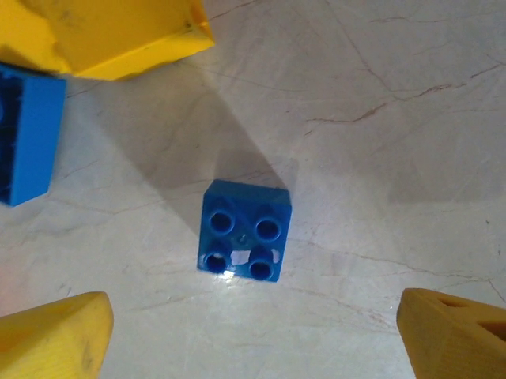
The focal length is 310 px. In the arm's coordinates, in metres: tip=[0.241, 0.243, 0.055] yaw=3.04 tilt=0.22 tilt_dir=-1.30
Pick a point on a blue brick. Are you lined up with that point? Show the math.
Blue brick: pixel (245, 225)
Going straight down, the gripper lands at: (258, 274)
Offset right in the picture ≈ -0.005 m
Offset up in the picture ≈ 0.019 m
Picture right, in the arm's axes = (cos(yaw), sin(yaw)) = (cos(3.04), sin(3.04)) = (-0.995, 0.101)
Picture up, in the arm's axes = (-sin(yaw), cos(yaw)) = (-0.101, -0.995)
Move = offset right × picture right + offset up × picture up = -0.005 × (-0.995, 0.101) + 0.019 × (-0.101, -0.995) = (0.003, -0.019) m
New position = tip + move = (0.241, 0.243) + (0.003, -0.019) = (0.244, 0.224) m
Length of the move = √(0.003² + (-0.019)²) = 0.019 m
Lined up (within 0.02 m)? 0.019 < 0.02, so yes
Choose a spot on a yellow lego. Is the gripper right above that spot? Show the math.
Yellow lego: pixel (107, 39)
Going straight down, the gripper lands at: (258, 274)
Offset right in the picture ≈ -0.040 m
Offset up in the picture ≈ 0.077 m
Picture right, in the arm's axes = (cos(yaw), sin(yaw)) = (cos(3.04), sin(3.04)) = (-0.995, 0.101)
Picture up, in the arm's axes = (-sin(yaw), cos(yaw)) = (-0.101, -0.995)
Move = offset right × picture right + offset up × picture up = -0.040 × (-0.995, 0.101) + 0.077 × (-0.101, -0.995) = (0.032, -0.081) m
New position = tip + move = (0.241, 0.243) + (0.032, -0.081) = (0.273, 0.162) m
Length of the move = √(0.032² + (-0.081)²) = 0.087 m
Lined up (within 0.02 m)? 0.087 ≥ 0.02, so no
